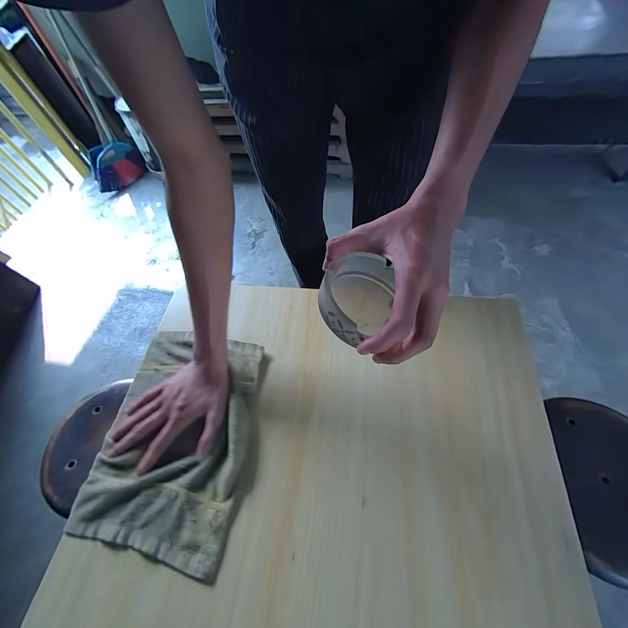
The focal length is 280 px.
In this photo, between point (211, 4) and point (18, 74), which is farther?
point (18, 74)

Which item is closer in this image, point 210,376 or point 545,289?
point 210,376

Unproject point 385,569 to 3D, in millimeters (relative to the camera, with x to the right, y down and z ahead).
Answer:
(79, 279, 310)

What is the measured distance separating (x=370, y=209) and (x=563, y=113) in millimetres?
1825

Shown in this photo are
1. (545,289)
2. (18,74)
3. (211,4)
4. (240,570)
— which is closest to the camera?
(240,570)

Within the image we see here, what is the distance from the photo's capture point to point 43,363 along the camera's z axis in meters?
1.076

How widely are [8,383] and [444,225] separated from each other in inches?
56.85

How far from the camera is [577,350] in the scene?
0.925 m

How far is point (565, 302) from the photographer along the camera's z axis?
104.8 cm

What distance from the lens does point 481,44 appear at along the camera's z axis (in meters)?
0.270

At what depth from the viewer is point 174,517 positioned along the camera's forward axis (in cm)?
35.1

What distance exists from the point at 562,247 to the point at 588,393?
0.632 m

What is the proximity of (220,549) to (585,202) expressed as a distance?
1.798m

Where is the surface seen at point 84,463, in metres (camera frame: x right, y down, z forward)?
(-0.422, 0.275, 0.524)

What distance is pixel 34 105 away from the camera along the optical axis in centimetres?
159.4

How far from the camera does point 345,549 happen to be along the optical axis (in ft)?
1.057

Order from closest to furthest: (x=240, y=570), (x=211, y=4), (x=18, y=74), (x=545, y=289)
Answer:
1. (x=240, y=570)
2. (x=211, y=4)
3. (x=545, y=289)
4. (x=18, y=74)

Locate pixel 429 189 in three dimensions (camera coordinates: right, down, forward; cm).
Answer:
(10.9, -11.8, 26.9)

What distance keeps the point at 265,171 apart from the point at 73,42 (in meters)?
1.849

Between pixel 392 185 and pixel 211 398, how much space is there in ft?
1.475

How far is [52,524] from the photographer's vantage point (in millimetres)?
839

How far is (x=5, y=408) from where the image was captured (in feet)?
3.014

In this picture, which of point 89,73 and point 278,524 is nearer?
point 278,524
